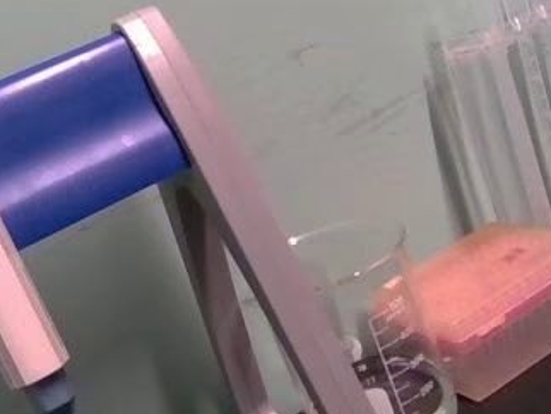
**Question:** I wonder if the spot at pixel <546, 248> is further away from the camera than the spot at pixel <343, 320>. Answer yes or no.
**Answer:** Yes.

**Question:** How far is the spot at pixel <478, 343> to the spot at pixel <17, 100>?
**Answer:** 28.5 cm.

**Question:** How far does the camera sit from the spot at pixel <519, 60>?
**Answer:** 47.7 cm.

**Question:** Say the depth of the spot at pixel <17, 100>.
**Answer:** 20.9 cm.

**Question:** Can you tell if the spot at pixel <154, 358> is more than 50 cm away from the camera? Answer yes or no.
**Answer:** No.

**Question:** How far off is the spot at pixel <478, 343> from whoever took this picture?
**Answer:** 38.7 cm.

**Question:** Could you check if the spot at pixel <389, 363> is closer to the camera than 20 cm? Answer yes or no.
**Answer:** No.

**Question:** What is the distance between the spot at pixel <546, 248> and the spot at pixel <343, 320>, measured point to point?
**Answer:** 15.1 cm.

